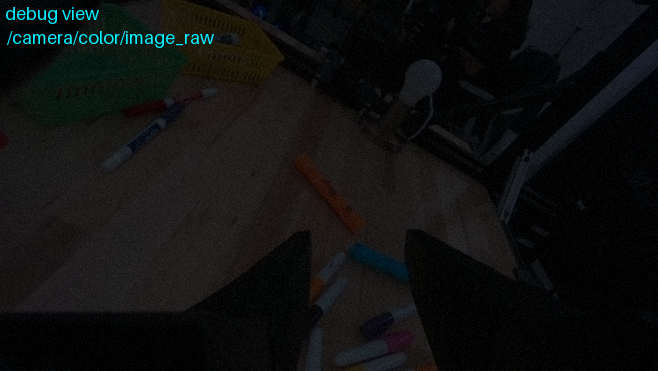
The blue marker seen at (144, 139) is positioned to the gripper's left.
